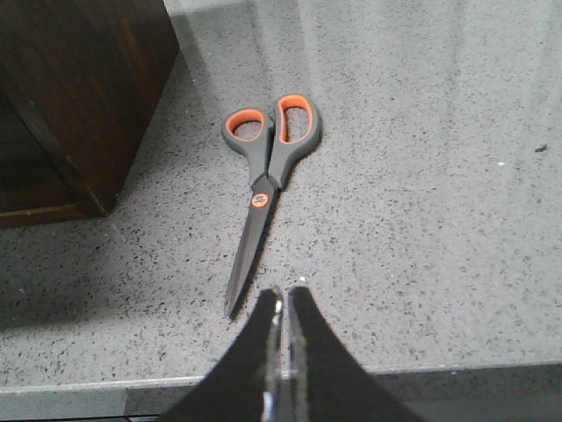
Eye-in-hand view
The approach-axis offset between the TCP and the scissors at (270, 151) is 8 in.
